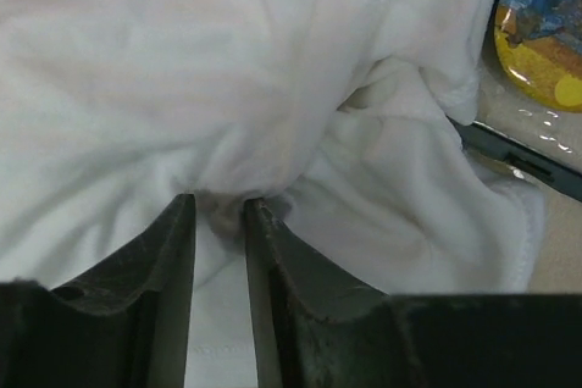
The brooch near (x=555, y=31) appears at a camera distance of 11.4 cm.
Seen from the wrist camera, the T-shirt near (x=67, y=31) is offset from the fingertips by 4.2 cm left.
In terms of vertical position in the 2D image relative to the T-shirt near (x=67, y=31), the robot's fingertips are further down.
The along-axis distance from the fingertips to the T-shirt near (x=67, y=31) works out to 2.8 cm.
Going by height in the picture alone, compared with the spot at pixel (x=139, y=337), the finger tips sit higher.
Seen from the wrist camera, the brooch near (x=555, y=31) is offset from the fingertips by 8.1 cm right.
